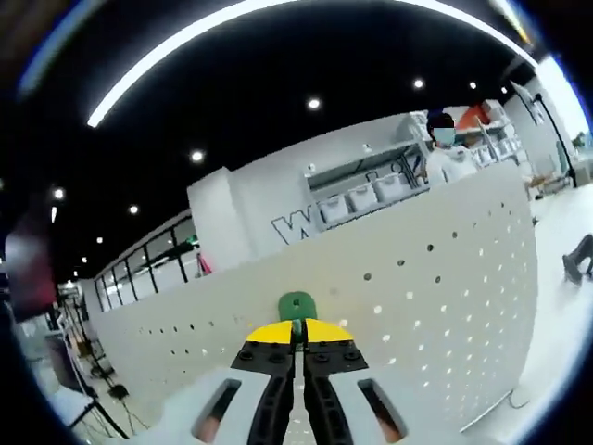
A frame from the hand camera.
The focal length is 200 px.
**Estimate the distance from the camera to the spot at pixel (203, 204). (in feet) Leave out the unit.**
8.3

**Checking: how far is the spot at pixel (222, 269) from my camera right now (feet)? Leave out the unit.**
7.9

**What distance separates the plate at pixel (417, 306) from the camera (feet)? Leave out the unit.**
0.4

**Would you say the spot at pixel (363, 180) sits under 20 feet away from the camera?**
yes

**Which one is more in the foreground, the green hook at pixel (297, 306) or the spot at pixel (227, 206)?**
green hook at pixel (297, 306)

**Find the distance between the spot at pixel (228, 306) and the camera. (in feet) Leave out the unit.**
0.4

